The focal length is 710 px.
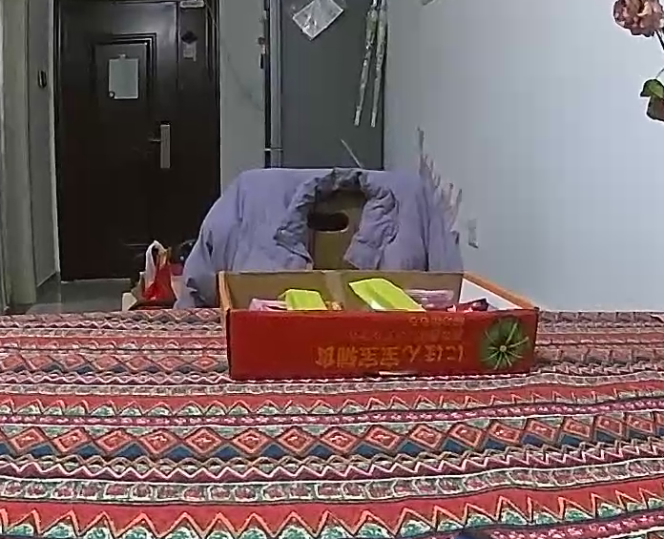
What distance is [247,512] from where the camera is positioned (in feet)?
1.421

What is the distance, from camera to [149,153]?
4952 mm

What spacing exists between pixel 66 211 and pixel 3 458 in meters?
4.762

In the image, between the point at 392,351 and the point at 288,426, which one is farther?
the point at 392,351

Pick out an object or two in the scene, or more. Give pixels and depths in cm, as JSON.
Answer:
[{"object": "purple jacket", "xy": [240, 228], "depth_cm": 160.3}, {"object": "patterned tablecloth", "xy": [229, 470], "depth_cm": 49.1}, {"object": "shallow red cardboard box", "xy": [381, 341], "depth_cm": 71.0}]

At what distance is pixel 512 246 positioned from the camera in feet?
6.668

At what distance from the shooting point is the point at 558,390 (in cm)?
69.5

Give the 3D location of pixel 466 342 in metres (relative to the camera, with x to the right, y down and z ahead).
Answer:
(0.139, 0.072, 0.726)

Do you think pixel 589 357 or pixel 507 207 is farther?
pixel 507 207

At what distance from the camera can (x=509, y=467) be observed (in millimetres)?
511

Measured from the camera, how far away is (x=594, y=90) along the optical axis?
5.080 ft

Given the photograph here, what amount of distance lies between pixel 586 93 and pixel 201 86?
3788 millimetres

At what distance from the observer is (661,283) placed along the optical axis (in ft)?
4.305

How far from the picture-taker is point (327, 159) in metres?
3.436

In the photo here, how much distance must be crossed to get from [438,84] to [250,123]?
2622 mm

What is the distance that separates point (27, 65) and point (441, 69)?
2.859 meters

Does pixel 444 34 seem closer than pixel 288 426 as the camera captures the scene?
No

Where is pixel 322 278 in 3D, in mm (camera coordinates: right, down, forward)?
(-12, 11, 924)
